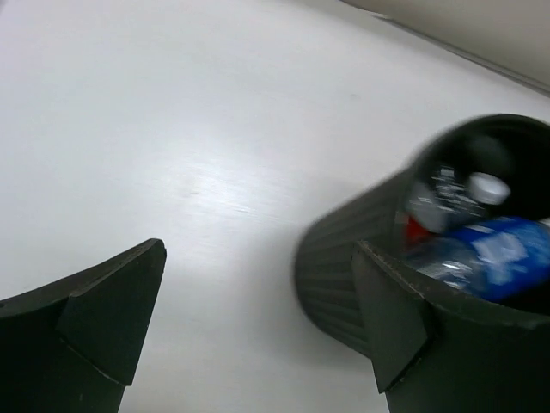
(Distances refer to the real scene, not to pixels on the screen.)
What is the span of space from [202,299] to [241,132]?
0.23 m

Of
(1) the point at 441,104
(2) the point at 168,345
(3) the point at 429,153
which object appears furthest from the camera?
(1) the point at 441,104

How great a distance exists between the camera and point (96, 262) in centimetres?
40.2

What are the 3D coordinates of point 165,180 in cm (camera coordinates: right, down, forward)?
(-13.5, -3.9, 44.1)

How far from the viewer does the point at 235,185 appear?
0.47m

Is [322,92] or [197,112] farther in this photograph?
[322,92]

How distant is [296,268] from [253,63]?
1.009 ft

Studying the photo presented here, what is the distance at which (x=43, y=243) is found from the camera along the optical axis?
39.1 centimetres

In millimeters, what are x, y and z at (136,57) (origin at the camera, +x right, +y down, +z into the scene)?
(-181, -209, 459)

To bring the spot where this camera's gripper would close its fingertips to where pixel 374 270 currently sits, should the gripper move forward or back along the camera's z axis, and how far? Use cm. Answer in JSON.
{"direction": "back", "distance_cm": 3.1}

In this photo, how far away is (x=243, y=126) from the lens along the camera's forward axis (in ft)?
1.58

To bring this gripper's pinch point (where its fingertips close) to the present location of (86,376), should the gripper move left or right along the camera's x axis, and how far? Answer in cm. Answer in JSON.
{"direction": "left", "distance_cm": 4.3}

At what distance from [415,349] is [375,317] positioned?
3.1 centimetres

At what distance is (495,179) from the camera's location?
0.33 metres

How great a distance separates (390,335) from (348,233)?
0.637ft

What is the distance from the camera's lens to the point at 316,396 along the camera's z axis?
0.44m

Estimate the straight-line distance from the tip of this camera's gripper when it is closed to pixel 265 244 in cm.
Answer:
31.3

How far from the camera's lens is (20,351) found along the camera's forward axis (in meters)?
0.07

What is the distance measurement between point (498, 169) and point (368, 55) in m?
0.34

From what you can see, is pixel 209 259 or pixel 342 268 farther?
pixel 209 259

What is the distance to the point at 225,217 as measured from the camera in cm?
45.3

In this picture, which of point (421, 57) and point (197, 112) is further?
point (421, 57)

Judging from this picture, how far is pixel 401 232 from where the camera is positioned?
0.21m

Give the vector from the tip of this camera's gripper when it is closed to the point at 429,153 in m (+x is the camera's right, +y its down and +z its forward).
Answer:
(0.115, -0.055, 0.079)

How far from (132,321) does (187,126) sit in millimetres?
381

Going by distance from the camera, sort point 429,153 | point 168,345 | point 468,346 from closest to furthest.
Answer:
point 468,346 → point 429,153 → point 168,345

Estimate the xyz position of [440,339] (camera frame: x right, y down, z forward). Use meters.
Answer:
(0.038, 0.028, 0.073)
